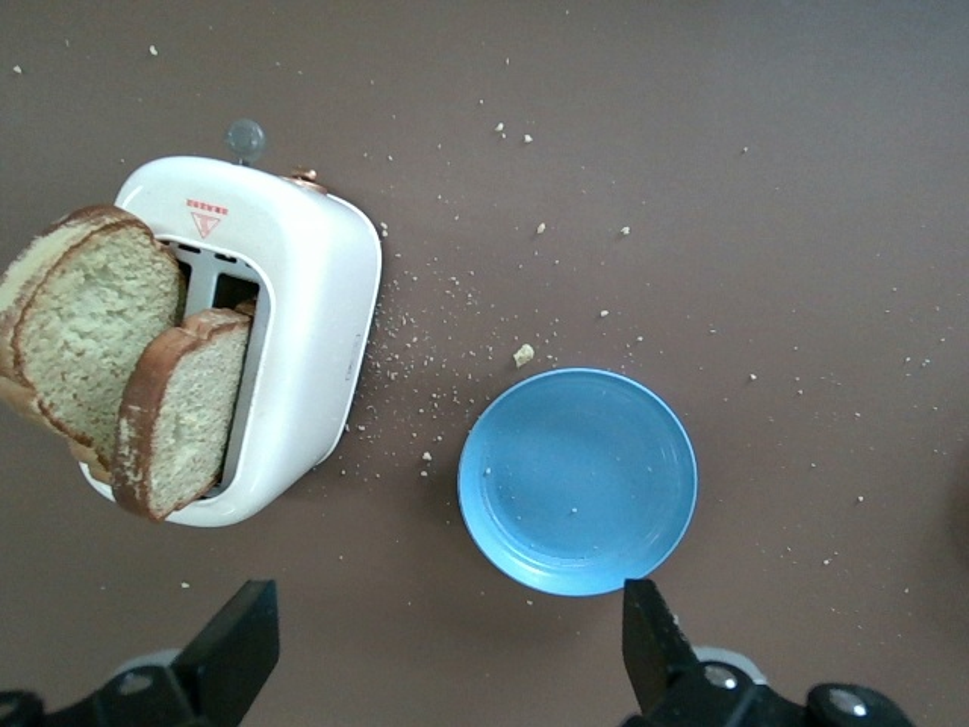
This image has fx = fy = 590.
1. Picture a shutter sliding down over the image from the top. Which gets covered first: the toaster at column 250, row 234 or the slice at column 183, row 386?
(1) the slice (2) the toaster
(2) the toaster
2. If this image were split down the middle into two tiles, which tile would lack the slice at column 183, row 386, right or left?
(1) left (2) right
(2) right
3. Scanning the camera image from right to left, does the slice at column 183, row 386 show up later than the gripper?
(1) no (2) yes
(2) yes
